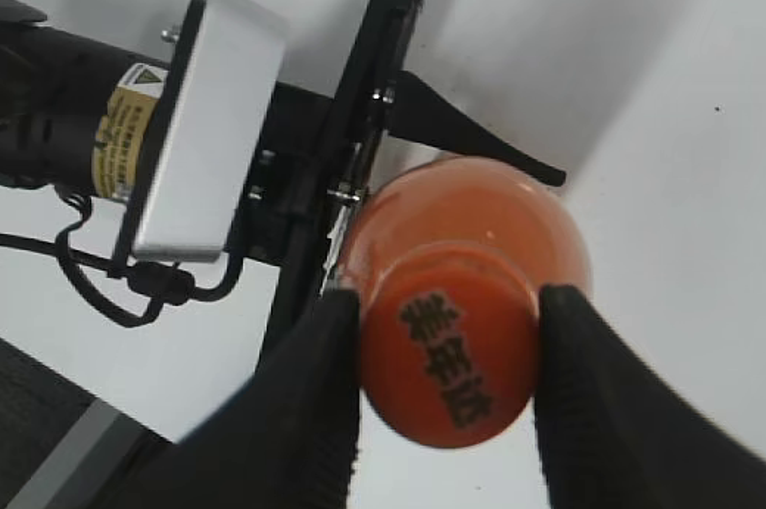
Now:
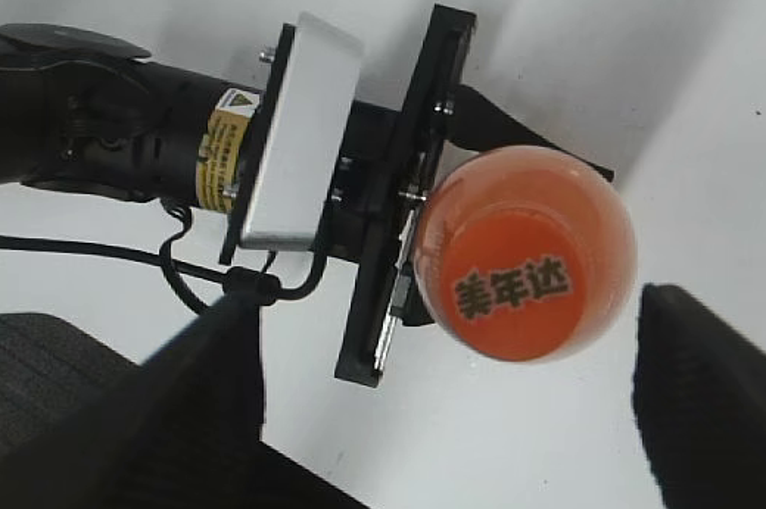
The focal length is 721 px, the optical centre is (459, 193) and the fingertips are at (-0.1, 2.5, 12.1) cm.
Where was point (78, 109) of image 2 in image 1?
out of view
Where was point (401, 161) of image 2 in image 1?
[331, 156]
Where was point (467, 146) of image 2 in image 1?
[408, 138]
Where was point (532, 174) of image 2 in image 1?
[477, 198]
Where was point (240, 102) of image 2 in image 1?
[147, 79]
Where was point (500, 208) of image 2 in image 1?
[438, 243]
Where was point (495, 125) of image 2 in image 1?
[439, 118]
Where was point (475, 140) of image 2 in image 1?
[416, 133]
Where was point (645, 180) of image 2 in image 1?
[598, 175]
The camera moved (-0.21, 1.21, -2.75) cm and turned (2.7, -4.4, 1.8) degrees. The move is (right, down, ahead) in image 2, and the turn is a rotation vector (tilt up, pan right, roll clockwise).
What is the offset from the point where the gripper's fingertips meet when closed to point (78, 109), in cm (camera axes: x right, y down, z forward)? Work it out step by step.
Same point in image 1: out of view, so can't triangulate
Depth by eye: about 27.7 cm
Right of the camera = (x - centre x) * depth / focal length = (78 - 459) * 27.7 / 721 = -14.6 cm
Down from the camera = (y - centre y) * depth / focal length = (109 - 193) * 27.7 / 721 = -3.2 cm
From the fingertips = (right, down, depth) - fingertips = (-14.6, -3.2, 27.7) - (-0.1, 2.5, 12.1) = (-14.5, -5.7, 15.6) cm
If I closed now, would that point be between the fingertips? no
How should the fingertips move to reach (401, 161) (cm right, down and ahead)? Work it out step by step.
Same point in image 1: (331, 156)
Lens distortion: small
With the camera's turn undone = (331, 156) rotated by (-2.7, 4.4, -1.8) degrees = (387, 193)
Disparity in y = 193 - 161 = 32 px
Pixels from centre = 193 - 193 = 0 px
Depth = (focal length * move down - pixels from centre * move ahead) / disparity = (721 * 1.21 - 0 * (-2.75)) / 32 = (872.41 - 0) / 32 = 872.41 / 32 = 27.3 cm
Right of the camera = (x - centre x) * depth / focal length = (401 - 459) * 27.3 / 721 = -2.2 cm
Down from the camera = (y - centre y) * depth / focal length = (161 - 193) * 27.3 / 721 = -1.2 cm
From the fingertips = (right, down, depth) - fingertips = (-2.2, -1.2, 27.3) - (-0.1, 2.5, 12.1) = (-2.1, -3.7, 15.2) cm
If I closed now, would that point be between the fingertips? no
